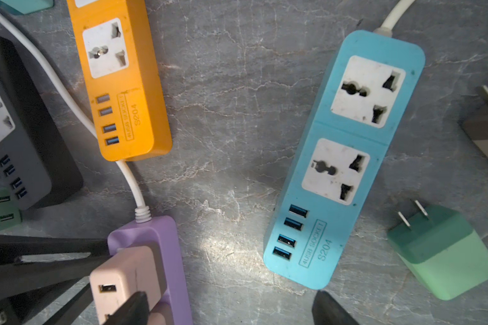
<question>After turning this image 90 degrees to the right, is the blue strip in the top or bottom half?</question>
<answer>bottom</answer>
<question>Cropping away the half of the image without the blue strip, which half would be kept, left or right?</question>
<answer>right</answer>
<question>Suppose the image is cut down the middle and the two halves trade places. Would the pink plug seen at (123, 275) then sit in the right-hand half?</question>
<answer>yes</answer>
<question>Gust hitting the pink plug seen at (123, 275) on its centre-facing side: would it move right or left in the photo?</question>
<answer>left</answer>
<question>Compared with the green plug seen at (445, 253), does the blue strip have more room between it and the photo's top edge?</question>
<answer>no</answer>
